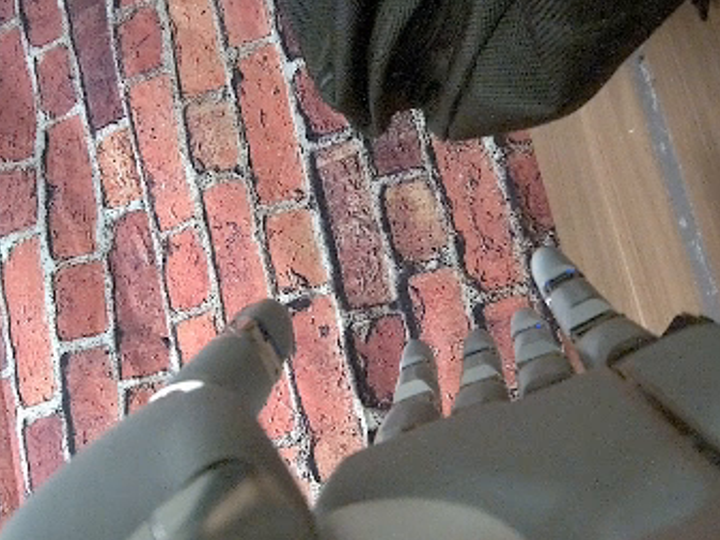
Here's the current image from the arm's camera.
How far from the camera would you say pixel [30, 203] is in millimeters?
641 millimetres from the camera.
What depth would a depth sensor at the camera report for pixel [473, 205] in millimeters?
511 millimetres.
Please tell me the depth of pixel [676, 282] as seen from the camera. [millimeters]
Roughly 256 millimetres from the viewpoint.
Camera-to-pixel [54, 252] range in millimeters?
Pixel [54, 252] sits about 620 millimetres away.
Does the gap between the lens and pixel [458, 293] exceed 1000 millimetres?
No.
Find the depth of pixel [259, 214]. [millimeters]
Approximately 558 millimetres.
